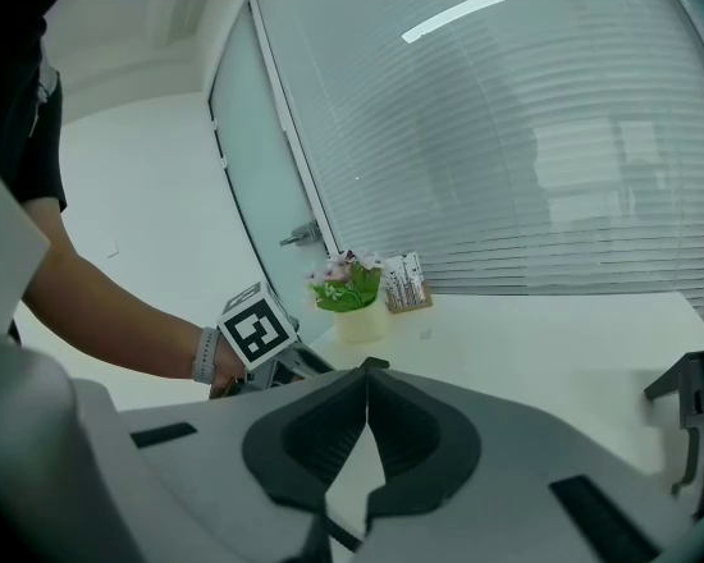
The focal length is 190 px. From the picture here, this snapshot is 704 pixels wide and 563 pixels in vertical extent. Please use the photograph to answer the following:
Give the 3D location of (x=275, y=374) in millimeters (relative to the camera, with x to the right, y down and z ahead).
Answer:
(-93, 113, 219)

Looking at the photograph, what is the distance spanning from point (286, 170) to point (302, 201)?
0.151 meters

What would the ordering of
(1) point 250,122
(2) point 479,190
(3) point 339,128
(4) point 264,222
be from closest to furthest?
(2) point 479,190 < (3) point 339,128 < (1) point 250,122 < (4) point 264,222

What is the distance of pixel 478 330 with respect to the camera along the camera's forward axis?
0.309m

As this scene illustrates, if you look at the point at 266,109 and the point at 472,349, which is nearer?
the point at 472,349

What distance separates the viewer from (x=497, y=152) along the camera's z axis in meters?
0.262

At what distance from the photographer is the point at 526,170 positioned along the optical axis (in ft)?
0.793

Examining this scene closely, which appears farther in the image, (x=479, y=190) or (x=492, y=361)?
(x=479, y=190)

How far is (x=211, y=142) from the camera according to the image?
1089mm

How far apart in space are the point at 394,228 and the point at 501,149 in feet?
1.017

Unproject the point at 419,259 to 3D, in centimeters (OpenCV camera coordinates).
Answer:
(17.7, -5.8, 48.7)

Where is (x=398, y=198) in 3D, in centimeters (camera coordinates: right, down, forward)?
(11.6, -20.7, 45.0)

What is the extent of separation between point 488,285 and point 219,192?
5.388 feet

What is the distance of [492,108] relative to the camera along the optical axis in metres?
0.224

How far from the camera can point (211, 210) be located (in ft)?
3.836

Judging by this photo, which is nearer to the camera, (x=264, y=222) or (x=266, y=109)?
(x=266, y=109)

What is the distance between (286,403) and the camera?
0.229ft

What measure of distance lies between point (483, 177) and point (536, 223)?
0.141 metres

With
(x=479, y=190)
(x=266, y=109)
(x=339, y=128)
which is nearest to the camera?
(x=479, y=190)

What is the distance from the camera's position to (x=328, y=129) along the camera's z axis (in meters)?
0.479

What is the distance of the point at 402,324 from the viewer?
0.423 m

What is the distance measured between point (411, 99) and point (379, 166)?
17.8cm

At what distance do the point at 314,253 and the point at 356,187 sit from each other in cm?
35.8
